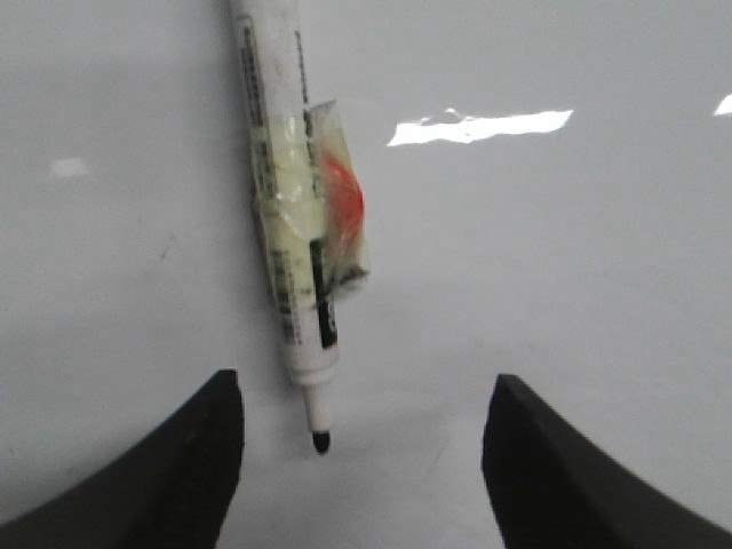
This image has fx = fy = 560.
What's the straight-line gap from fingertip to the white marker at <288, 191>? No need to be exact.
5 centimetres.
